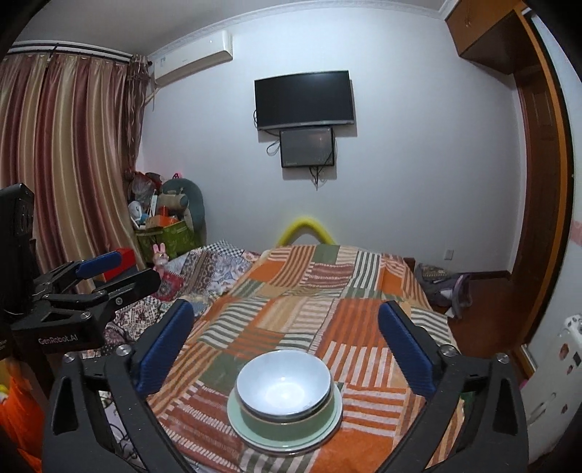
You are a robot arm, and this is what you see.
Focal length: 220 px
* **pixel (124, 108) distance from lens:** 1.52 m
* **pixel (242, 233) distance from lens:** 1.96 m
* **pixel (320, 298) distance from lens:** 0.64 m
* **pixel (273, 119) distance from lens:** 1.51 m
* **pixel (164, 287) distance from lens:** 1.06 m
* **pixel (140, 206) distance from lens:** 1.79 m
* **line length pixel (273, 119) to pixel (124, 108):** 1.57 m
* **lens-to-pixel (383, 257) distance:** 0.93 m
